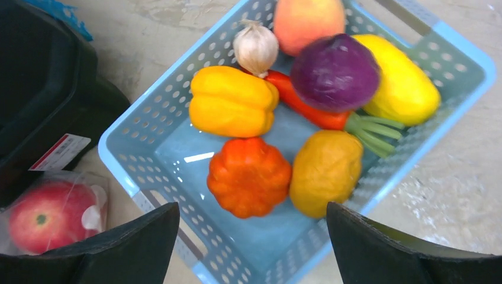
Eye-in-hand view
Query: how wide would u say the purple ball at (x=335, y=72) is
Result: Around 6.9 centimeters, I'd say.
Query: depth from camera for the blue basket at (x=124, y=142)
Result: About 25.3 centimeters from the camera.
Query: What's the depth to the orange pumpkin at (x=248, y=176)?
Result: I'd estimate 23.9 centimeters.
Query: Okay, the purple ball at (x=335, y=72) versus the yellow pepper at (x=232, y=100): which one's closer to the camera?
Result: Should be the purple ball.
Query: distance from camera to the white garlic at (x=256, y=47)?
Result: The depth is 24.2 centimeters.
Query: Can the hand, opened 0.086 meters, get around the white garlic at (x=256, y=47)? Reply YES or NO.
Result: YES
